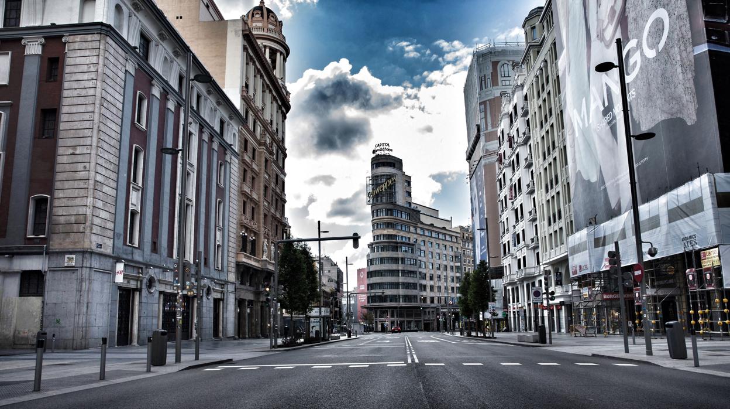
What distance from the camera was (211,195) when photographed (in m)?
46.4

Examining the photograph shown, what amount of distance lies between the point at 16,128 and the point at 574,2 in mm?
39987

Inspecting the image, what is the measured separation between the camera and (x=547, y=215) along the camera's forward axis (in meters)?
59.9

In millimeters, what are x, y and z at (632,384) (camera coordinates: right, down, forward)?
(5020, 3382, 10766)

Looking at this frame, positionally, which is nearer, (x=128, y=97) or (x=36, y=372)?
(x=36, y=372)

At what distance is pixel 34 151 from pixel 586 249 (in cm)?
3803

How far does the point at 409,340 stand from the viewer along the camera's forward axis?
50344 millimetres

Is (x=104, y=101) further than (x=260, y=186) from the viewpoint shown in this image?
No

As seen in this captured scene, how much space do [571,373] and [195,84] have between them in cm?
3700

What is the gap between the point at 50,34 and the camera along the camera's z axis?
2925 cm

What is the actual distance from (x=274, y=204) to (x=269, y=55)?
2015 centimetres

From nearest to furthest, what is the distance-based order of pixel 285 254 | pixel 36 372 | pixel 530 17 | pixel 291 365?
pixel 36 372 → pixel 291 365 → pixel 285 254 → pixel 530 17

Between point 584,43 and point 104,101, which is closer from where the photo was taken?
point 104,101

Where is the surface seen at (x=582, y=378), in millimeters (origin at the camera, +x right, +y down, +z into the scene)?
(4566, 3644, 12031)

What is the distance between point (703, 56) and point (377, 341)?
32366mm

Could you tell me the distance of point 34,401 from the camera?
9836mm

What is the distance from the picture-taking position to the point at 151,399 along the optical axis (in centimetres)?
971

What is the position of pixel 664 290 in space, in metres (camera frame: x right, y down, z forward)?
(18.76, 5.36, 35.84)

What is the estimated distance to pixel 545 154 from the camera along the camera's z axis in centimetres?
5919

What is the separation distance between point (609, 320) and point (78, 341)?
122 feet

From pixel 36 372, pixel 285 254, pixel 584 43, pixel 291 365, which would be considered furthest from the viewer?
pixel 285 254

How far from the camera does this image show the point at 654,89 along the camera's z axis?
3170cm

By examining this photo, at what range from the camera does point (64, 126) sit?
92.9ft
